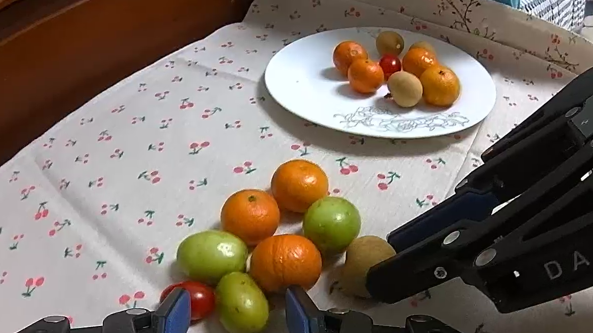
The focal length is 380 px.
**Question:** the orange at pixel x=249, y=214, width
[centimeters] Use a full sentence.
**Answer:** To grasp the orange at pixel x=249, y=214, the gripper must open about 3.0 cm.

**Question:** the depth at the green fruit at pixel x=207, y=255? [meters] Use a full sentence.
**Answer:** The green fruit at pixel x=207, y=255 lies at roughly 0.178 m from the camera.

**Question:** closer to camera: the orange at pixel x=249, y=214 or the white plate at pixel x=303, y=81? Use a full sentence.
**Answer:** Comparing the orange at pixel x=249, y=214 with the white plate at pixel x=303, y=81, the nearer to the camera is the orange.

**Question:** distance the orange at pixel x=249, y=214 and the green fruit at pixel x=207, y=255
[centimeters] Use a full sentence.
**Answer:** The Euclidean distance from the orange at pixel x=249, y=214 to the green fruit at pixel x=207, y=255 measures 3.1 cm.

